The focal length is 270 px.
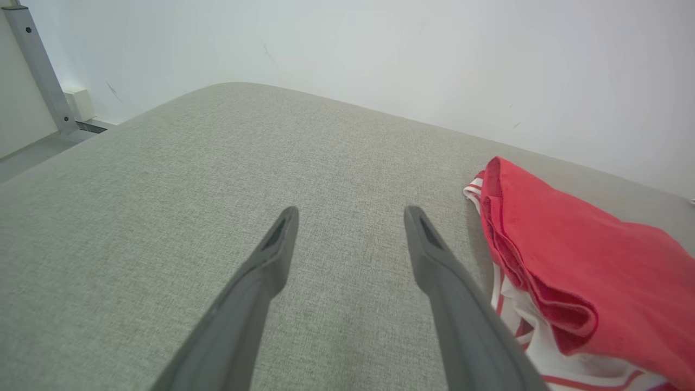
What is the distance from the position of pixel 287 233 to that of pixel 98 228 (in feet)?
0.597

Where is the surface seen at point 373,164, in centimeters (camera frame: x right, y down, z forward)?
(2.7, -4.6, 28.6)

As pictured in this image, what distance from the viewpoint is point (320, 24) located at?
0.542 m

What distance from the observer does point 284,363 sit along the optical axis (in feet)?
0.478

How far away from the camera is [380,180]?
266 mm

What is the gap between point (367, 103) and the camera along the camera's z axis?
2.031 ft

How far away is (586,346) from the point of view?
4.58 inches

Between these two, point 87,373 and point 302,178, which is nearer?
point 87,373

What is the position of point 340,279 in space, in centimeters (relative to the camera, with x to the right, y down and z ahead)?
(-0.6, 5.0, 18.3)

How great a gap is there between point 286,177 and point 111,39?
75.8 centimetres

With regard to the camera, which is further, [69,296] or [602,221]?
[602,221]

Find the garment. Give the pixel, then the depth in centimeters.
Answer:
(586, 260), 19.2 centimeters

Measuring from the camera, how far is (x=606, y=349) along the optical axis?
114 mm

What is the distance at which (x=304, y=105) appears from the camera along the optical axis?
0.397 m

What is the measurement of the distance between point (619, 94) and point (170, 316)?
32.29 inches

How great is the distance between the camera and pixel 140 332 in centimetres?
14.2

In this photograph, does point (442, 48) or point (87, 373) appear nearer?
point (87, 373)

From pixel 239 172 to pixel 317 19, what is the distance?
46.4 centimetres
